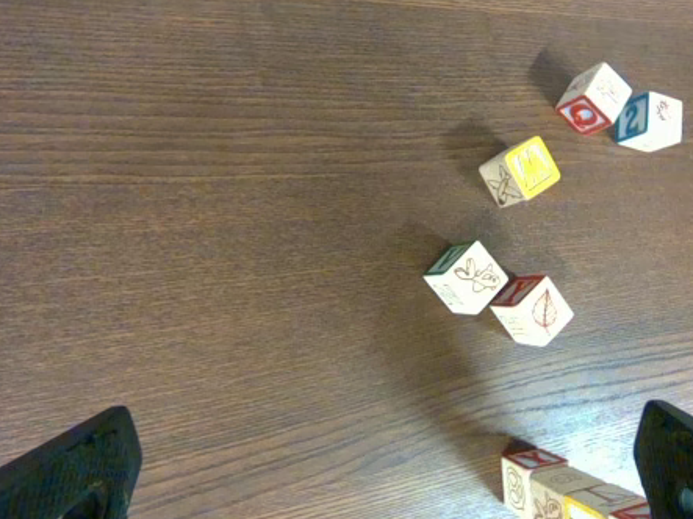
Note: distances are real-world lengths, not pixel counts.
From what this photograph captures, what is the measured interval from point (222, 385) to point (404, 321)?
10.5 centimetres

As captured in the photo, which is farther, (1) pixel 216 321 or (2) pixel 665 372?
(2) pixel 665 372

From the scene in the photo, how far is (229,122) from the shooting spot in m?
0.278

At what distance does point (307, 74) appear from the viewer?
29.1cm

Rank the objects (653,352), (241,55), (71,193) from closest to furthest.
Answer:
1. (71,193)
2. (241,55)
3. (653,352)

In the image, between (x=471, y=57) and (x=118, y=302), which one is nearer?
(x=118, y=302)

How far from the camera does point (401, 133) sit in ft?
0.998

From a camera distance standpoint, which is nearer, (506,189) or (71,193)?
(71,193)

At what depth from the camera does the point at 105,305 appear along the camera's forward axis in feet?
0.842

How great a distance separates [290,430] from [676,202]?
32.2 cm

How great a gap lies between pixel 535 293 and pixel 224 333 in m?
0.174

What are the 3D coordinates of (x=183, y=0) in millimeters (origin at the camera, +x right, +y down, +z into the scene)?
(-86, -138, 276)

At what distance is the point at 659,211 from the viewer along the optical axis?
0.356 m

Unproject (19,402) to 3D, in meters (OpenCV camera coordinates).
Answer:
(-0.148, 0.065, 0.245)

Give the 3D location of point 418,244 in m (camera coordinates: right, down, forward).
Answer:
(0.044, -0.009, 0.302)

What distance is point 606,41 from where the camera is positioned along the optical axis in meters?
0.353

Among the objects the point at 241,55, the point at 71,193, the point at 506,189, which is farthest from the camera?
the point at 506,189

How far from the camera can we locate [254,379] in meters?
0.273

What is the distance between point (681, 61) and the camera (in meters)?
0.373

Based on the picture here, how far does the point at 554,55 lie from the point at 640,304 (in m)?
0.186

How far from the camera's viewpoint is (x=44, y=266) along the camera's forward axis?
25.1cm

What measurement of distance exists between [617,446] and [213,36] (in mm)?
361

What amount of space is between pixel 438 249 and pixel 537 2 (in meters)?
0.192
